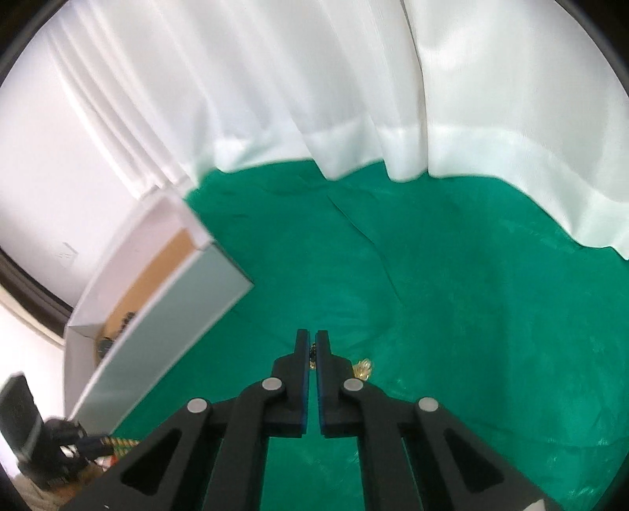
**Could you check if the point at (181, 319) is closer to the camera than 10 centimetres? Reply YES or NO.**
NO

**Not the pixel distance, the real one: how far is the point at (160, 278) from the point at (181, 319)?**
19.6 centimetres

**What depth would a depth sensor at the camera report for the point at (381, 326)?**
24.4 centimetres

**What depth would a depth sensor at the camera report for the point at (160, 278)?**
42.8 centimetres

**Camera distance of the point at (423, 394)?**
19.0 centimetres

